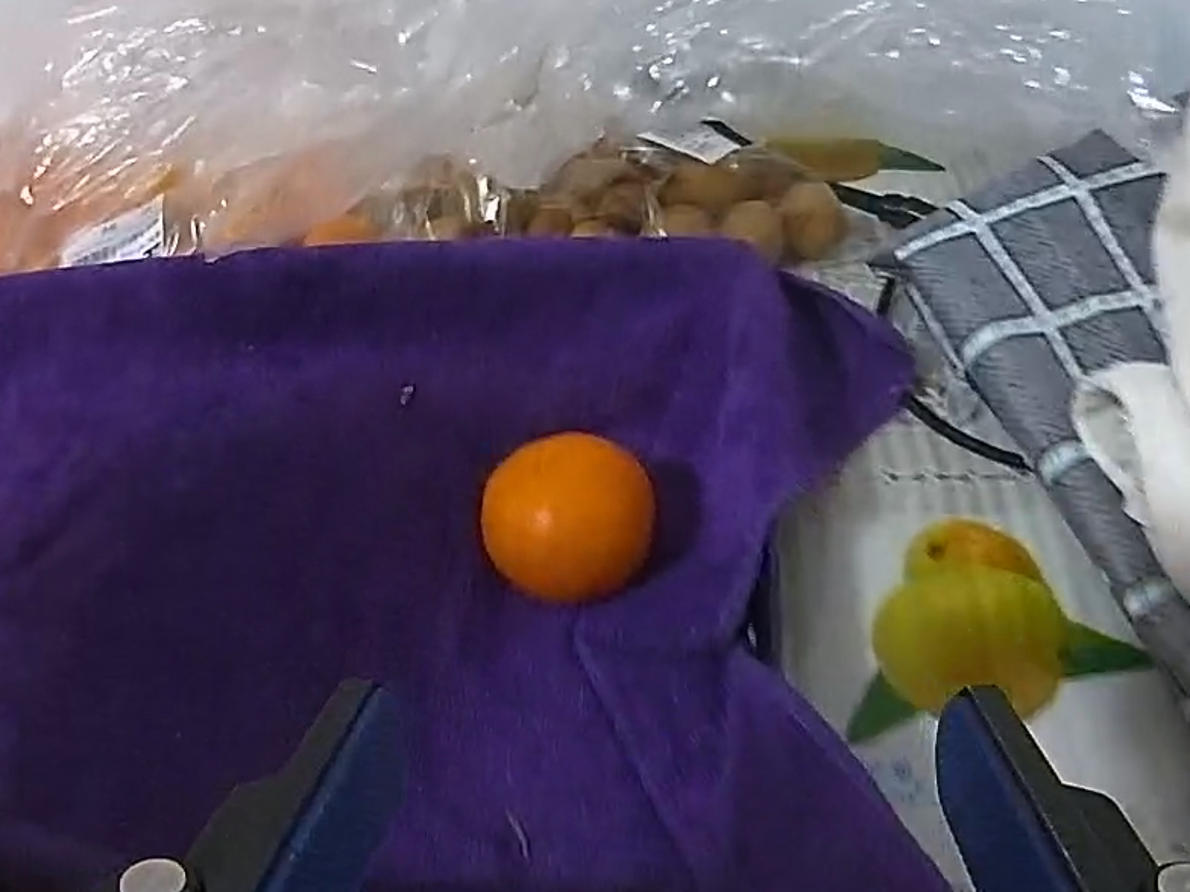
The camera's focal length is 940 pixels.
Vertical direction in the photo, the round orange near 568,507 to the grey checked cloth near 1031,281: up.
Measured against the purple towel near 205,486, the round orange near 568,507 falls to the right in the image.
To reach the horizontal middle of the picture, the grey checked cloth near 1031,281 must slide left.
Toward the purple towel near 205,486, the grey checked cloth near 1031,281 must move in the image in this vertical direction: down.
